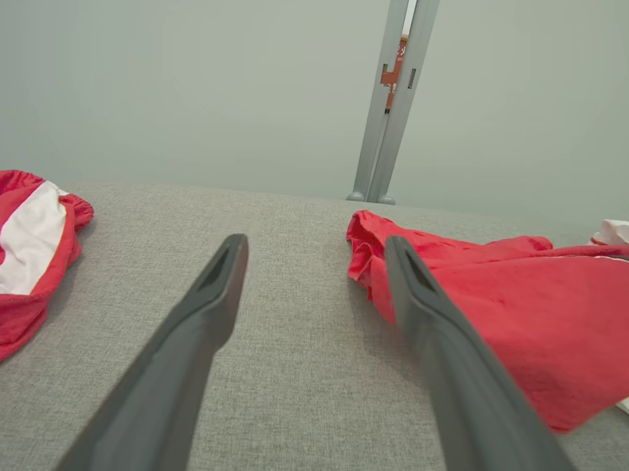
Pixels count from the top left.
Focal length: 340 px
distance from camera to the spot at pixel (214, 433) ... 0.174 m
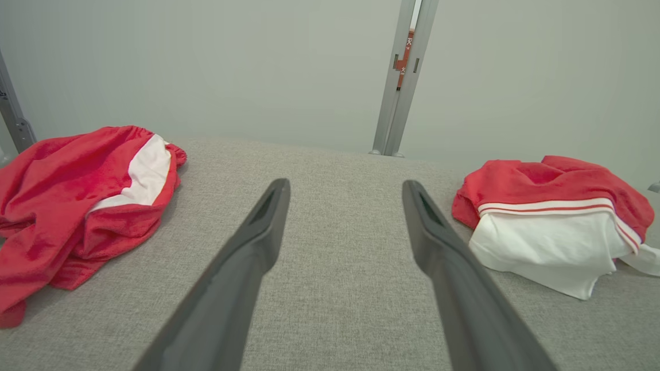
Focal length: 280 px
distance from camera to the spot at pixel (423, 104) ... 0.735 m
